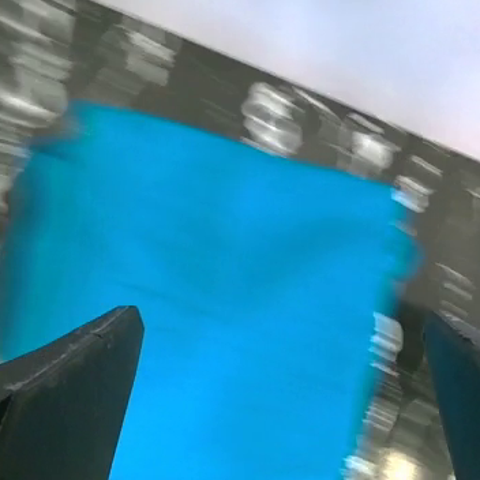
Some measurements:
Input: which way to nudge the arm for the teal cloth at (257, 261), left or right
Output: left
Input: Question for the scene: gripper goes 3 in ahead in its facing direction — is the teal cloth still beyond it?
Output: yep
